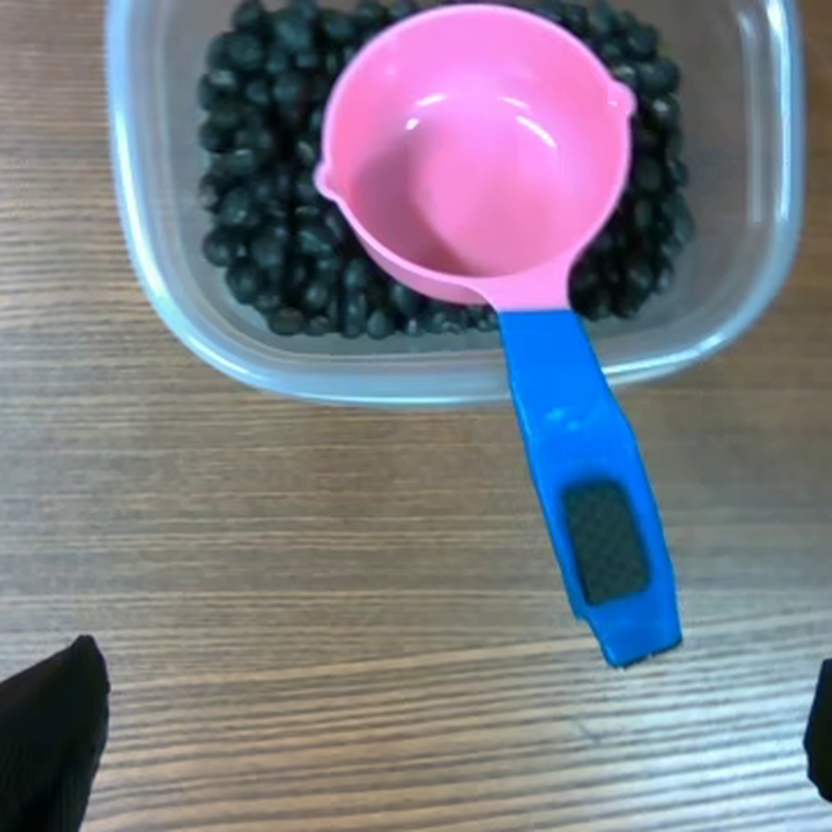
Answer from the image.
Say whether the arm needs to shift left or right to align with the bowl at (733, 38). right
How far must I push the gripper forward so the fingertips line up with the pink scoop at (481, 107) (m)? 0.143 meters
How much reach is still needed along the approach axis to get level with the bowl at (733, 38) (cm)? 13.9 centimeters
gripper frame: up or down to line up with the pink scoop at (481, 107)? up
